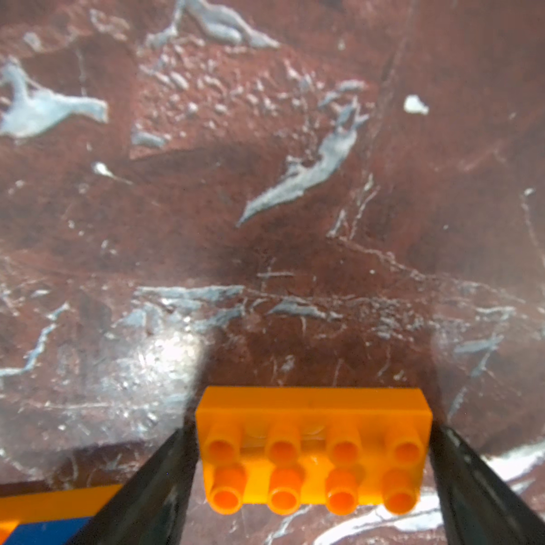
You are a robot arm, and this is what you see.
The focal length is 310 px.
Q: How much distance separates the camera from the eight-stud orange brick at (314, 453) in cm? Digits only.
A: 8.4
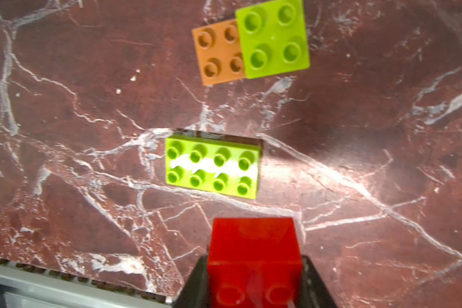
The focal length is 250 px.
Q: How much distance separates the camera from the red brick at (255, 246) in cm? Digits only.
A: 8.5
